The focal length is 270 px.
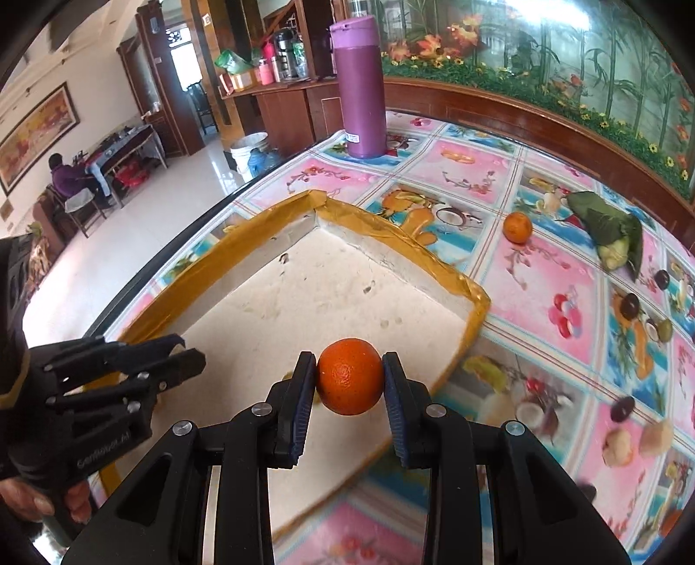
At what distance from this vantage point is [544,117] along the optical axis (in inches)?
25.19

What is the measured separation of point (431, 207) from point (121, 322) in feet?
1.262

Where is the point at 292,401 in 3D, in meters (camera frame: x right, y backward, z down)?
(-0.017, -0.080, 0.036)

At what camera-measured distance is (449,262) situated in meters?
0.225

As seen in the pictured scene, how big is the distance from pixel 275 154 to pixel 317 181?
50.68 inches

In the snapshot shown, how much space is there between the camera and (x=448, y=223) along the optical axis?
257mm

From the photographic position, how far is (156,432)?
0.507 ft

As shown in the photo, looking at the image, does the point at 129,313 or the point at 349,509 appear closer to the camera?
the point at 349,509

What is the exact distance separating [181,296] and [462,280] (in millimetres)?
218

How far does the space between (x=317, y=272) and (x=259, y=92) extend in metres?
1.568

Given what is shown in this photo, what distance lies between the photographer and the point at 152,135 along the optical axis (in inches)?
91.03

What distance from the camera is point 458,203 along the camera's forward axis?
0.904 ft

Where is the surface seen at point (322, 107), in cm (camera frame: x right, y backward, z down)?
(-11.7, -114.6, -94.7)

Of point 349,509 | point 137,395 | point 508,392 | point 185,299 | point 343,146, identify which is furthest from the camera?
point 343,146

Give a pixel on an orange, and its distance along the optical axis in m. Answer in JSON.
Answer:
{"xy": [350, 377], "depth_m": 0.102}

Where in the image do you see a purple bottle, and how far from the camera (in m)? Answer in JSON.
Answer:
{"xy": [361, 86], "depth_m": 0.280}

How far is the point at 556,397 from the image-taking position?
139 mm

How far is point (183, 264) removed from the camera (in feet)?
0.880

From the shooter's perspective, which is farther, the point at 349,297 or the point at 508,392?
the point at 349,297
